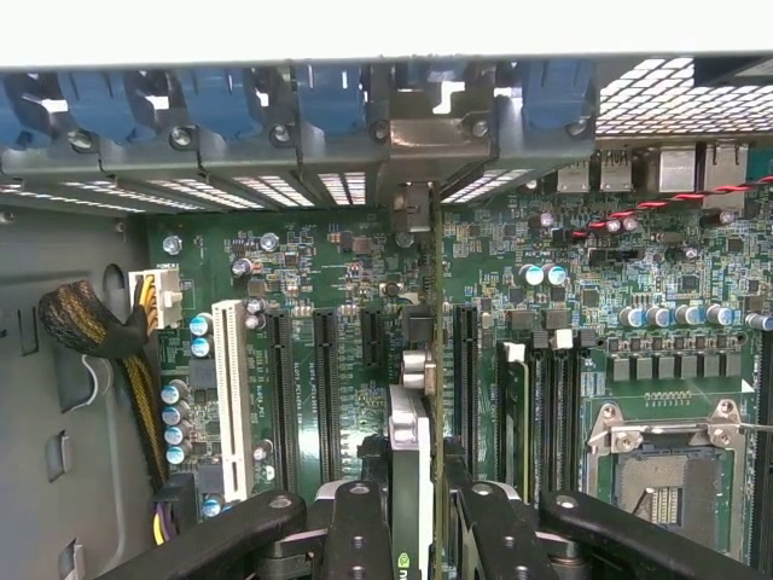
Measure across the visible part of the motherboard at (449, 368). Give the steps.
Physical span ≈ 27.6 cm
Edge pixels: (161, 364), (760, 374)
Span in the image = √((760 - 161)² + (374 - 364)²) = 599 px
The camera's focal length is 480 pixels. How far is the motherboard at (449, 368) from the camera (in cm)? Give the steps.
Distance from the camera = focal length · physical span / span in the image = 480 · 27.6 / 599 = 22.1 cm
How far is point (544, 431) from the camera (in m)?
0.218
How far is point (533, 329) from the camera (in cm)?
21.3
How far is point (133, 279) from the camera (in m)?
0.185
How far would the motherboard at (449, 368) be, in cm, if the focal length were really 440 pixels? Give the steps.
Distance from the camera = focal length · physical span / span in the image = 440 · 27.6 / 599 = 20.3 cm
